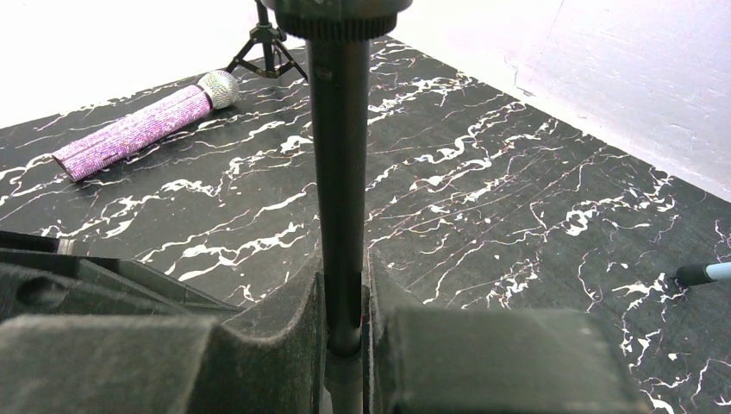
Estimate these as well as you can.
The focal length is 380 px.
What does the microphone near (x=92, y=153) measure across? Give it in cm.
4 cm
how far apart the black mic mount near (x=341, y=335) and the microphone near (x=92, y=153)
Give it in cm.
43 cm
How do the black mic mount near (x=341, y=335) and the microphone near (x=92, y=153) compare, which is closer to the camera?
the black mic mount
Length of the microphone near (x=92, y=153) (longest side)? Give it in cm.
23 cm
